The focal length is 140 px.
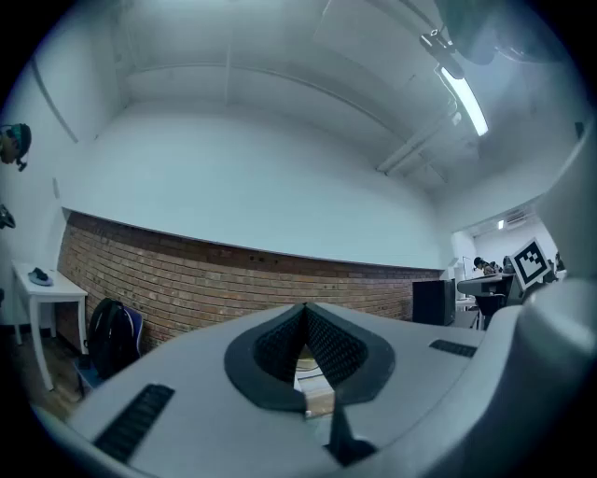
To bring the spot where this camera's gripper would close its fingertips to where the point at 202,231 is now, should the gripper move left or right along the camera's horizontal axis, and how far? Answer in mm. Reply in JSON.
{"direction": "left", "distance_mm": 682}

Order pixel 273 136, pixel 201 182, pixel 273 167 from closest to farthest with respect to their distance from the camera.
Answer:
pixel 201 182 → pixel 273 167 → pixel 273 136

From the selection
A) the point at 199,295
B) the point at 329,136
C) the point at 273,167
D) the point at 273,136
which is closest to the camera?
the point at 199,295

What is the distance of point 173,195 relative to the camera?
2.729ft

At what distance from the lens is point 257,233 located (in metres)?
0.99

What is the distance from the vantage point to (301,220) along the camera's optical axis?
1150 mm

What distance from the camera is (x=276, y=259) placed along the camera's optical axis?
1131mm

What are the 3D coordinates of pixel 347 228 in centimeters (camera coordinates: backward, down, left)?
(-130.4, -8.1, -44.5)

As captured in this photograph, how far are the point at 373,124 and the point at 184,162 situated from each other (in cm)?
226.1

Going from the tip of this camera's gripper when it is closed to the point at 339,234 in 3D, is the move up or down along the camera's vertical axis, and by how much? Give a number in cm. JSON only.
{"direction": "up", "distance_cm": 7.1}

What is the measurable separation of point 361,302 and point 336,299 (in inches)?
12.32

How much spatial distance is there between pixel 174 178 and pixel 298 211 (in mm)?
1068

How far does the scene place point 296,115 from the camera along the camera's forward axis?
149.4cm

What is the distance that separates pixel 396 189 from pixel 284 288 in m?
2.17

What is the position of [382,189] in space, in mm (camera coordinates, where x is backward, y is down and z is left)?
(-1750, -665, -1143)

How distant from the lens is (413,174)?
2209mm

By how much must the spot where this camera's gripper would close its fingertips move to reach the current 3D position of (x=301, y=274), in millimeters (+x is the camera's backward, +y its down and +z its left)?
(-1056, 261, 0)

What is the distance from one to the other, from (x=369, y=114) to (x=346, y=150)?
0.59 meters

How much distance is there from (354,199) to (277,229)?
922 mm

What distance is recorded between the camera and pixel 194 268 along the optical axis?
89.3cm

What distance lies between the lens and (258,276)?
1044 mm

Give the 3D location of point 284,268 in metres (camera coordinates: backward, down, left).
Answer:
(-1.129, 0.259, 0.136)

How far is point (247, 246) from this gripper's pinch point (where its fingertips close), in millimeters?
917

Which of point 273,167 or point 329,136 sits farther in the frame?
point 329,136

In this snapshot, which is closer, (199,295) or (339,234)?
(199,295)

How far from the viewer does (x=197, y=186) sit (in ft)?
3.01

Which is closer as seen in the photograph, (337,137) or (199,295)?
(199,295)
